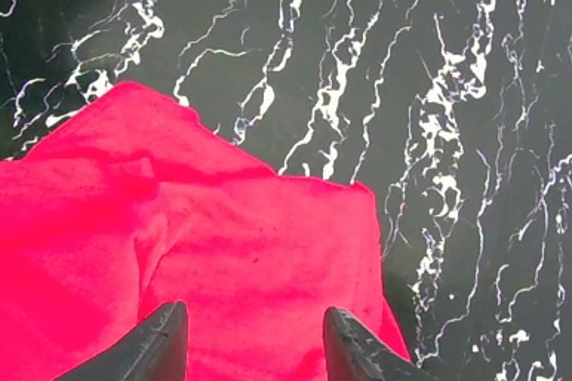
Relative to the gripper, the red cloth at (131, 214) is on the left.
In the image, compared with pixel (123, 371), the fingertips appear higher.
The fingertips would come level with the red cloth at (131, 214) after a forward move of 0.160 meters.
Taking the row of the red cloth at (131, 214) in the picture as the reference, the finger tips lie below it.
